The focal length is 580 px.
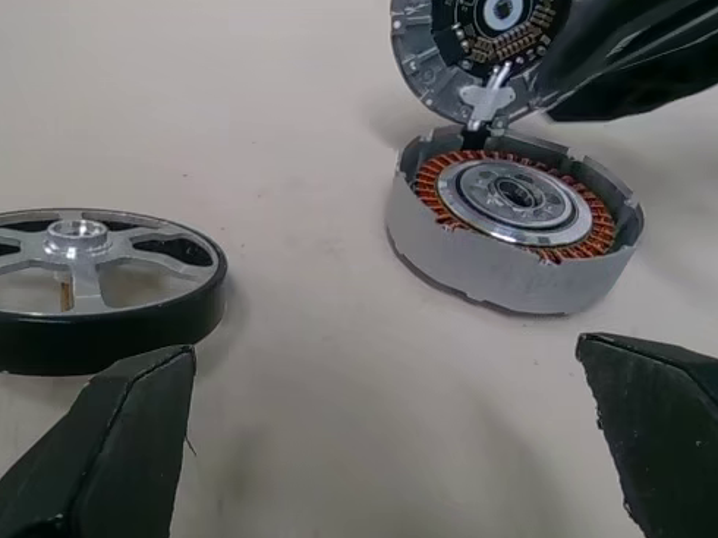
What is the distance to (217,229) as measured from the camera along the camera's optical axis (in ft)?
0.66

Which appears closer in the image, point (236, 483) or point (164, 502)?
point (164, 502)

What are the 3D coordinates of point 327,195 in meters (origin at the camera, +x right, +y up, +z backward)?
(-0.013, 0.029, -0.229)

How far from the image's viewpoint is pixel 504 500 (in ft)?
0.47

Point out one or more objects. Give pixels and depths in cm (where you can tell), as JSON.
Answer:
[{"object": "spoked rotor", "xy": [63, 286]}, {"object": "motor housing", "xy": [513, 225], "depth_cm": 20.1}, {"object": "lid", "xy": [500, 18], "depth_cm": 22.1}]

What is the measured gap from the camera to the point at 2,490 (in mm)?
59

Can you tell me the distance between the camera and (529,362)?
0.602ft

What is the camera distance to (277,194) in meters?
0.22

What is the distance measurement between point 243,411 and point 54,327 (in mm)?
54

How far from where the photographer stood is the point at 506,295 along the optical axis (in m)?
0.19

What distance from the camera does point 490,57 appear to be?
0.23 m

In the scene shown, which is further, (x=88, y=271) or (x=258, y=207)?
(x=258, y=207)

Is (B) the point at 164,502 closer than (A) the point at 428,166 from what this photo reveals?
Yes

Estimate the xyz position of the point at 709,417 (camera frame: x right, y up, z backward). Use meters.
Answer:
(0.043, -0.018, -0.072)

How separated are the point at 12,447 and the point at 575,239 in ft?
0.58

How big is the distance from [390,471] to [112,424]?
91 mm

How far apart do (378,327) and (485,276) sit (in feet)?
0.13

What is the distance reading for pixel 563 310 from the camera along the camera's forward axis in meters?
0.20
